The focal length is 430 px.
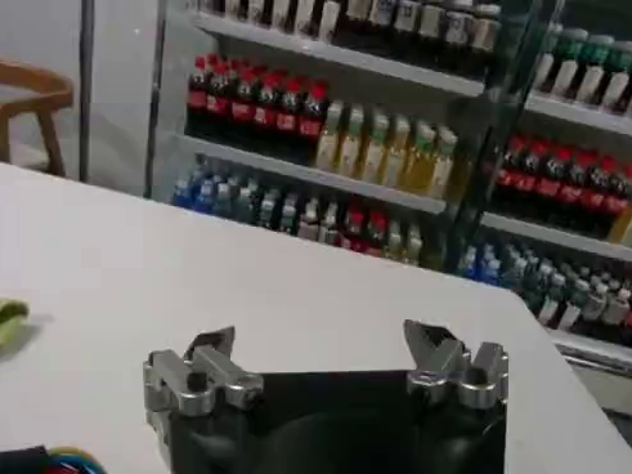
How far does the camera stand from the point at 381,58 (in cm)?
119.7

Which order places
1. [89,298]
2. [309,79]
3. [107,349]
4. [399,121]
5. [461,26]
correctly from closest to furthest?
[107,349] → [89,298] → [461,26] → [399,121] → [309,79]

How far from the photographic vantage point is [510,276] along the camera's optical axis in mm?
1390

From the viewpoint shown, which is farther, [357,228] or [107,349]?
[357,228]

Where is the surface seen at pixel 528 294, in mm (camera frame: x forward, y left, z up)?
(1408, -704, -190)

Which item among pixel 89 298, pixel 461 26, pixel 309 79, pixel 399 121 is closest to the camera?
pixel 89 298

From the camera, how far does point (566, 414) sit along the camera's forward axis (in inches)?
16.19

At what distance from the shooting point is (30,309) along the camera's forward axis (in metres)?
0.374

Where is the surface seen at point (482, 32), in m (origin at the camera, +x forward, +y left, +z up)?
(1.191, -0.461, 0.566)

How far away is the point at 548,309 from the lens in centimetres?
139.7

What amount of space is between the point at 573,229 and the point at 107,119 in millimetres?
1949

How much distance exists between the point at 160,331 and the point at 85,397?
9.2 centimetres

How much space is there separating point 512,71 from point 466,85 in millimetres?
154

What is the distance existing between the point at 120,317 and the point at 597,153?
60.87 inches

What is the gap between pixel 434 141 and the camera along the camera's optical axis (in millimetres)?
1319

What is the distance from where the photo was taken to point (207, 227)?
0.613 metres

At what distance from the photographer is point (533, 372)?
18.27 inches

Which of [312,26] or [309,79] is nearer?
[312,26]

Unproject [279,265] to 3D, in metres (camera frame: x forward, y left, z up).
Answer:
(0.558, 0.047, -0.038)

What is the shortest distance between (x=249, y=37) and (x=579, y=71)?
95.1 centimetres

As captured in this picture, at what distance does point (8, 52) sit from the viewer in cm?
191.1

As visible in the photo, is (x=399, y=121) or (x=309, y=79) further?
(x=309, y=79)

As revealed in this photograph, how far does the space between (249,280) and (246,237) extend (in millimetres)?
122
